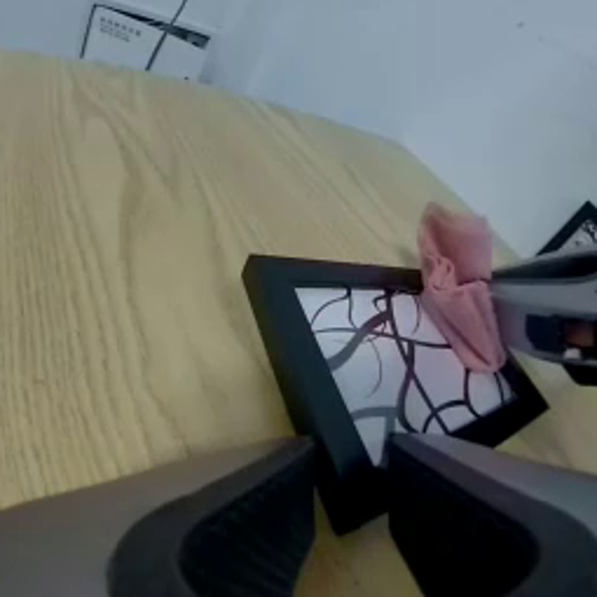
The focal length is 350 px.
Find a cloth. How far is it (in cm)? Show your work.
Pixel: (464, 291)
Endpoints: (449, 209), (468, 367)
Span in the image = sqrt((468 - 449)^2 + (367 - 209)^2) = 159 px
True span: about 8.9 cm
Depth = focal length * true span / span in the image = 350 * 8.9 / 159 = 19.6 cm
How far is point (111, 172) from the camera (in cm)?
16.5
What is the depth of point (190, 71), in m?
0.696
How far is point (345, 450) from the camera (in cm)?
10.9
